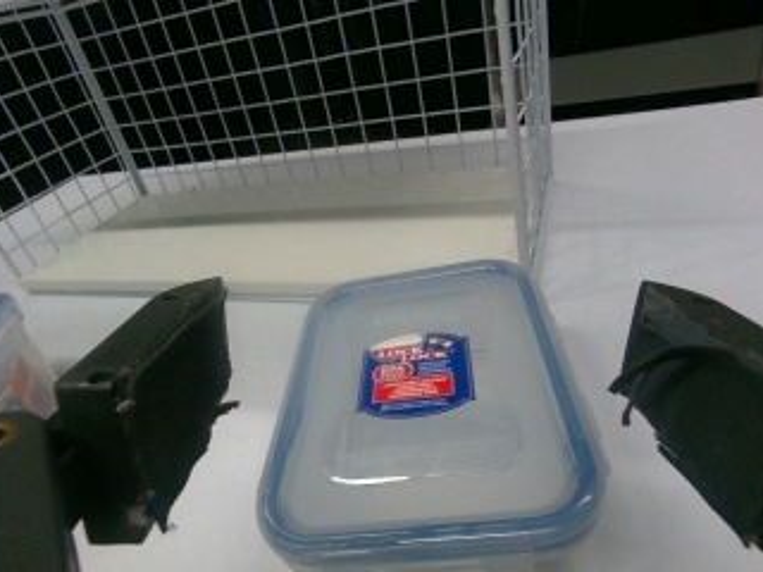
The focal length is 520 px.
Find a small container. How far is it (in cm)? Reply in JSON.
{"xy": [435, 473], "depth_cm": 13.9}
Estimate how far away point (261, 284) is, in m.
0.323
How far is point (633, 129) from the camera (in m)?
0.424
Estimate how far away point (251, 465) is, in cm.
22.2
